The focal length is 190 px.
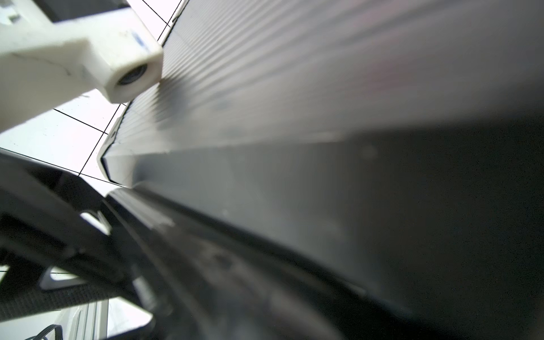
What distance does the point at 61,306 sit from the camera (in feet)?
0.32

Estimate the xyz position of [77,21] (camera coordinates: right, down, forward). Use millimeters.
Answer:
(-69, -51, 70)

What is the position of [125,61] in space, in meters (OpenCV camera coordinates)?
(-0.056, -0.040, 0.076)

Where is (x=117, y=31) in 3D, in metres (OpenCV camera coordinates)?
(-0.059, -0.051, 0.076)

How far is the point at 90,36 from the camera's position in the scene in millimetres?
71

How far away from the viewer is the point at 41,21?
0.210 ft

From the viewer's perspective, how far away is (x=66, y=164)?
1.121ft

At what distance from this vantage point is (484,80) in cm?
3.1

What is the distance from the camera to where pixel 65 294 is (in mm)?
98

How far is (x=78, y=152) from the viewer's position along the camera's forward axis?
34.6 centimetres

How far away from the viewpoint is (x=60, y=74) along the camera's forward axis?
0.07m

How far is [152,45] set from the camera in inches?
3.23
